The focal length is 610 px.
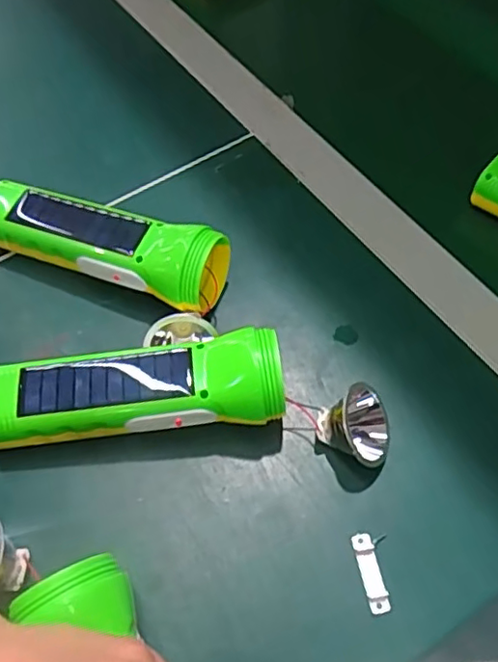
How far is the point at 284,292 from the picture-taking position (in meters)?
0.390

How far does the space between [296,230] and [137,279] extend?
0.392 ft

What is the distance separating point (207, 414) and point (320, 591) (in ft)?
0.340

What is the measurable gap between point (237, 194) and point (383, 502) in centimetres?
23.5

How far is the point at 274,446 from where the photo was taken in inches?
13.43

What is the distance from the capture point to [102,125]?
523 mm

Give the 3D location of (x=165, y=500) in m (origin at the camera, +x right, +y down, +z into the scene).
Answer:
(-0.045, 0.091, 0.326)

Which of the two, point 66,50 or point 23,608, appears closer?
point 23,608

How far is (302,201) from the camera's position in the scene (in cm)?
42.8

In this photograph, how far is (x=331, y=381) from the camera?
36.3 cm

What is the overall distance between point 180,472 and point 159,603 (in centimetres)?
6.6

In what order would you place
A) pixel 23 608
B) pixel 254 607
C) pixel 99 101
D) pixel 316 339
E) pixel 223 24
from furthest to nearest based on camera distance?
pixel 223 24 → pixel 99 101 → pixel 316 339 → pixel 254 607 → pixel 23 608

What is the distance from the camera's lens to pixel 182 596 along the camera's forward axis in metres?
0.301

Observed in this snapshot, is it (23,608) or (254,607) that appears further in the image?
(254,607)

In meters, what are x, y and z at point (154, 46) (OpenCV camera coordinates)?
(-0.086, -0.259, 0.545)

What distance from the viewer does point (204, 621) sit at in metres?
0.296

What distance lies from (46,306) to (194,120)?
0.758 feet

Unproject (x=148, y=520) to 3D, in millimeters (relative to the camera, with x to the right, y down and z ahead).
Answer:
(-53, 100, 321)

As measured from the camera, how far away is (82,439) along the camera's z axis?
1.089 feet

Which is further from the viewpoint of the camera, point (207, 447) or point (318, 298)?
point (318, 298)

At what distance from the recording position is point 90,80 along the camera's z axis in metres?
0.546

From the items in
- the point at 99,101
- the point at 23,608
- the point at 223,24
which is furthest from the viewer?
the point at 223,24

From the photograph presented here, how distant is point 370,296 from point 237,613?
0.657ft
